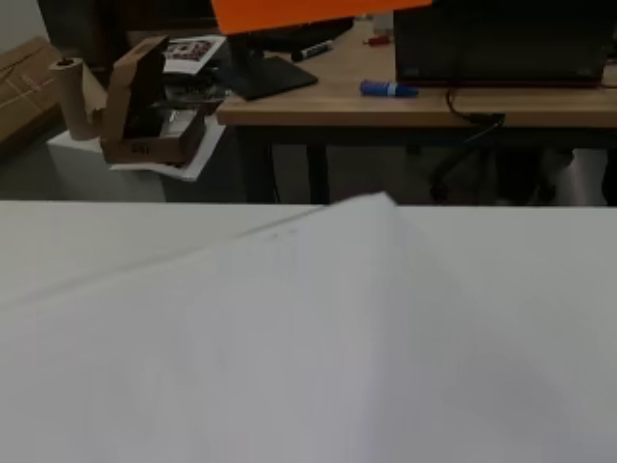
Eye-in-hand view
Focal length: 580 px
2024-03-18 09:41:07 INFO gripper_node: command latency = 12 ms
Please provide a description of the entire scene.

A white, sheet-like surface with a raised corner fills the lower part of the view. Behind it stands a desk with a wooden top and dark frame, holding a blue marker, a dark monitor-like object and other items. To the left are an open cardboard box, a brown roll and some printed papers, while part of an orange object appears at the top edge.

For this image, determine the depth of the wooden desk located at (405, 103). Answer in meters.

1.07 m.

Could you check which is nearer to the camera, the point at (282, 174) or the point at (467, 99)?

The point at (467, 99).

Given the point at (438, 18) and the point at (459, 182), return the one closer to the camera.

The point at (438, 18).

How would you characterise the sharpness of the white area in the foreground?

The white foreground appears soft and somewhat blurred.

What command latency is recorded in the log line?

The recorded command latency is 12 ms.

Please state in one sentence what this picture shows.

The picture shows a white surface in the foreground, with a wooden-topped desk and an open cardboard box behind it.

